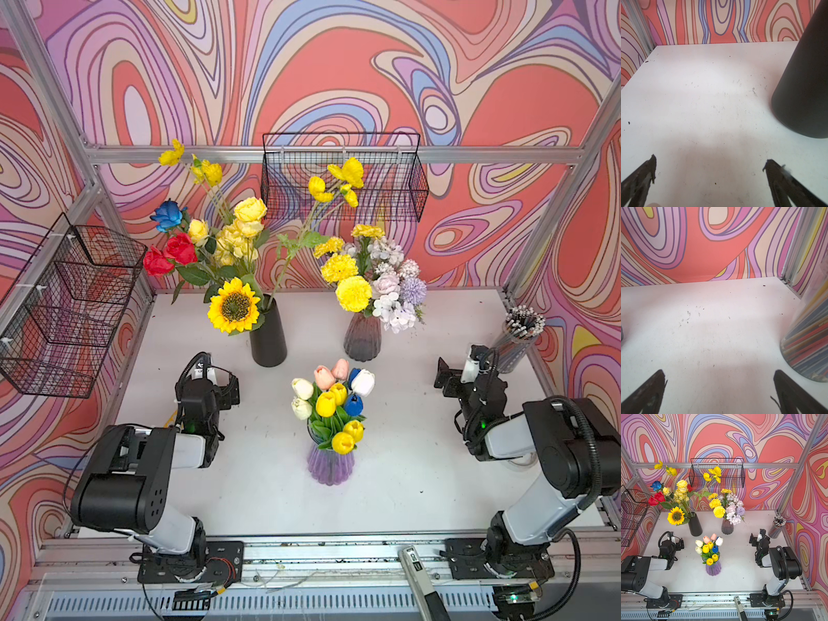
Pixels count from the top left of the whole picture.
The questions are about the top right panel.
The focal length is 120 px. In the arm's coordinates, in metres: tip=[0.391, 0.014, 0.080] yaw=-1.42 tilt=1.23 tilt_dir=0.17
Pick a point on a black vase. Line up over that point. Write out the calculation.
Black vase: at (822, 80)
Where the gripper would land: (712, 185)
Error right in the image ~ 0.118 m
Error up in the image ~ 0.066 m
Image right, in the arm's axes = (cos(yaw), sin(yaw)) = (cos(-1.42), sin(-1.42)) = (0.150, -0.989)
Image up, in the arm's axes = (-sin(yaw), cos(yaw)) = (0.989, 0.150)
Move = error right * image right + error up * image up = 0.118 * (0.150, -0.989) + 0.066 * (0.989, 0.150) = (0.083, -0.107) m
Target = tip + move = (0.391, 0.014) + (0.083, -0.107) = (0.474, -0.093) m
Length of the move = sqrt(0.083**2 + (-0.107)**2) = 0.135 m
Lined up before moving (within 0.02 m)? 0.135 >= 0.02, so no
